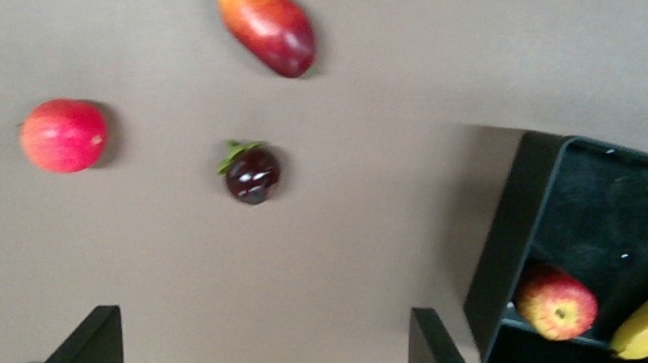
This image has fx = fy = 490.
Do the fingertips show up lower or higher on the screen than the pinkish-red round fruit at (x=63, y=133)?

lower

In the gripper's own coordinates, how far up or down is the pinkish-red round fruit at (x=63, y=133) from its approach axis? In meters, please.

up by 0.049 meters

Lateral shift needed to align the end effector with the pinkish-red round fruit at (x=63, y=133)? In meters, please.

left by 0.216 meters

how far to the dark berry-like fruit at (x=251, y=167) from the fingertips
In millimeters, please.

around 327 millimeters

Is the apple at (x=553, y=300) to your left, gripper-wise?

no

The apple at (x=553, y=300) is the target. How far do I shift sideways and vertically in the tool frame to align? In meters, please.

right by 0.264 meters, down by 0.116 meters

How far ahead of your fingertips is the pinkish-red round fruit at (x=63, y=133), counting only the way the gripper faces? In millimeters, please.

around 312 millimeters

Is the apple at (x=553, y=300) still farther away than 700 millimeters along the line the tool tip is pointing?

no

